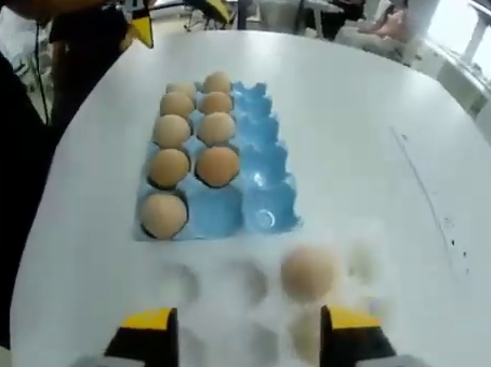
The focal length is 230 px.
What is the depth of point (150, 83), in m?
0.347
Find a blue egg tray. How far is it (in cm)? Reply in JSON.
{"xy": [257, 201], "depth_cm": 20.2}
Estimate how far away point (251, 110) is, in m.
0.277
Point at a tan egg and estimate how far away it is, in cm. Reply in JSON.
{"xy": [219, 162], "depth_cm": 19.4}
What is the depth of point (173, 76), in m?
0.362
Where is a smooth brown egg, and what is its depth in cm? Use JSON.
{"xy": [171, 131], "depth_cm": 20.8}
